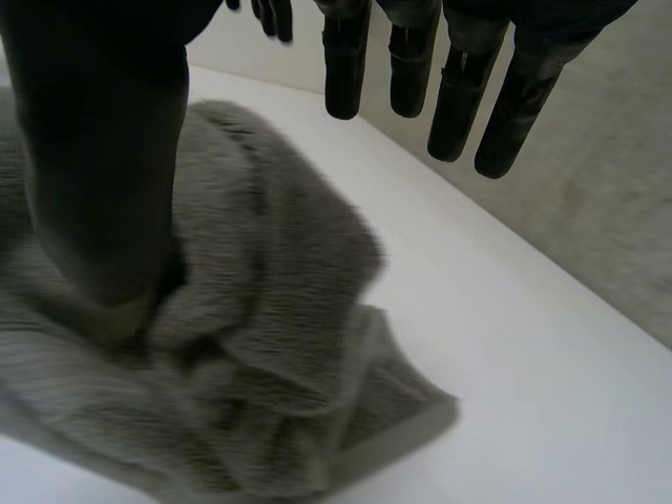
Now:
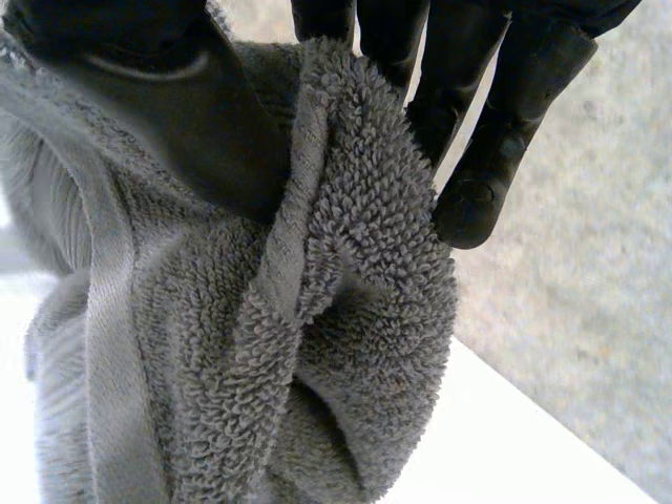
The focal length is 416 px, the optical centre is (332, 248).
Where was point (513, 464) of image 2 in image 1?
out of view
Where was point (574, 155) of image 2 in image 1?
out of view
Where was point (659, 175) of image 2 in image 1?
out of view
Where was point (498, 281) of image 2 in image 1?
out of view
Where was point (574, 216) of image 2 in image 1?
out of view
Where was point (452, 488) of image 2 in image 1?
out of view
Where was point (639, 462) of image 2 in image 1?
out of view
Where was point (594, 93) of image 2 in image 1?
out of view
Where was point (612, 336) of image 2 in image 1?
out of view
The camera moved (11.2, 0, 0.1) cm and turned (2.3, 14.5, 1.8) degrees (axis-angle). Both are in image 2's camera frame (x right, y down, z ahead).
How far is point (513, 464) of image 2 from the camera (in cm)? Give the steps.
In image 1: out of view, so can't triangulate
Depth ≈ 50.7 cm
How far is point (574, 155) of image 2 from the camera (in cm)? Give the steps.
In image 1: out of view, so can't triangulate
Depth ≈ 59.1 cm
